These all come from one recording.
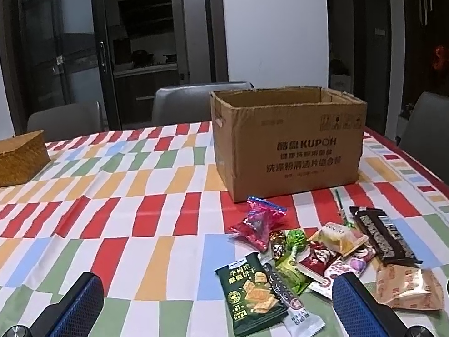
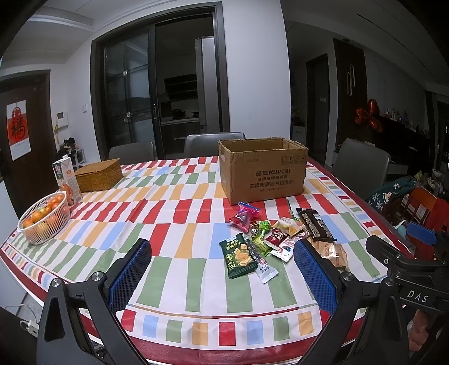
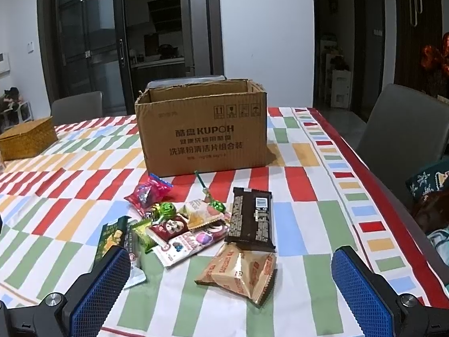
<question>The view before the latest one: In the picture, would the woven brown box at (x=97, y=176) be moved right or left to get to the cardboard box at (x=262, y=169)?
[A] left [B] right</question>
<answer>B</answer>
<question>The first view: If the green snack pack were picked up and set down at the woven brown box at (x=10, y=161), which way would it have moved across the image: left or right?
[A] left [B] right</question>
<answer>A</answer>
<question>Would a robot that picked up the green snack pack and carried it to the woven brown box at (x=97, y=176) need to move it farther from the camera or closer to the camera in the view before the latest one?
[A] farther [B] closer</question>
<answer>A</answer>
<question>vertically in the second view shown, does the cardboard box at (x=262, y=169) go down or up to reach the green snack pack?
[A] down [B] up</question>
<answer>A</answer>
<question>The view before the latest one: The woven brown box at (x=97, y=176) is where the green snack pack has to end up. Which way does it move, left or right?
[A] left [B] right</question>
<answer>A</answer>
